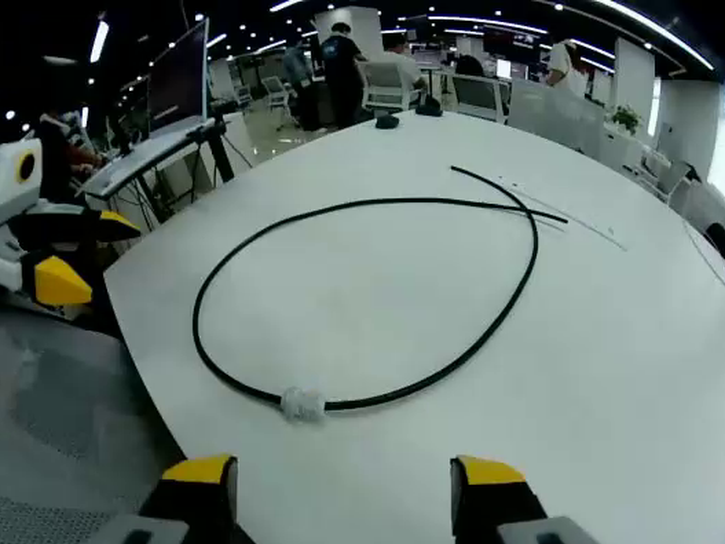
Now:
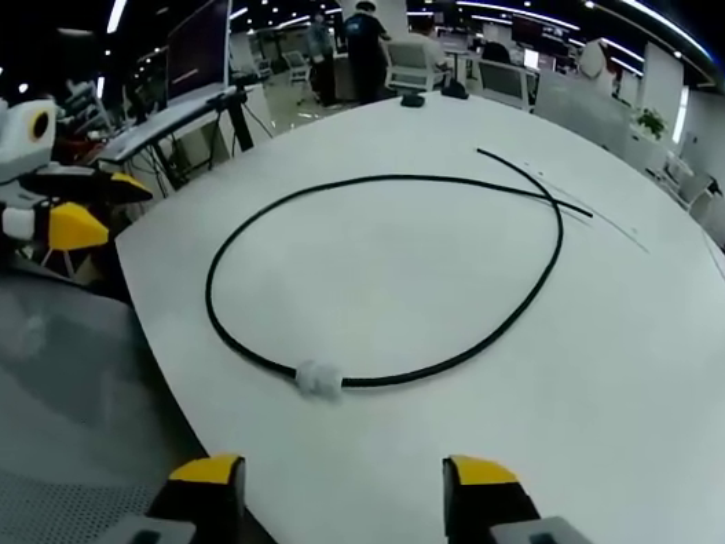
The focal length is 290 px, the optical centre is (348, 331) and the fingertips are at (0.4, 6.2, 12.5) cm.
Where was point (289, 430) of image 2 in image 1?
[278, 454]
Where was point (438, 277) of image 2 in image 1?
[415, 297]
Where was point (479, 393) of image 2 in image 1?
[461, 406]
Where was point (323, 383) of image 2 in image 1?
[306, 408]
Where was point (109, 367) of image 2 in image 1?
[101, 400]
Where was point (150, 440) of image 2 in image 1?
[146, 473]
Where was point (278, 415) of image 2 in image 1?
[267, 441]
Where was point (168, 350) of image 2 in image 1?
[158, 383]
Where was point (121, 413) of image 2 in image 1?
[115, 446]
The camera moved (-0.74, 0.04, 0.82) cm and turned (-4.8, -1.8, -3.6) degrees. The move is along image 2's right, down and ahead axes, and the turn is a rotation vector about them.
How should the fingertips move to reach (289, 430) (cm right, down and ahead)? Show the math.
Match in image 1: (278, 454)
Lens distortion: small
Corrected for the turn = (278, 454) rotated by (4.8, 1.8, 3.6) degrees = (283, 421)
Parallax in y = 421 − 430 = -9 px, too small to triangulate
Depth ≈ 19.5 cm
Right of the camera ≈ -4.2 cm
Down from the camera ≈ 7.0 cm
From the fingertips = (right, down, depth) − fingertips = (-4.2, 7.0, 19.5) − (0.4, 6.2, 12.5) = (-4.6, 0.8, 7.0) cm
Would the fingertips close on that exact spot? no
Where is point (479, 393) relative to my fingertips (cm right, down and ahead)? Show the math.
Match in image 1: (461, 406)
Lens distortion: too large to triangulate
Depth ≈ 19.4 cm
Right of the camera ≈ 9.6 cm
Down from the camera ≈ 4.5 cm
From the fingertips = (right, down, depth) − fingertips = (9.6, 4.5, 19.4) − (0.4, 6.2, 12.5) = (9.2, -1.7, 6.9) cm
Would the fingertips close on that exact spot? no
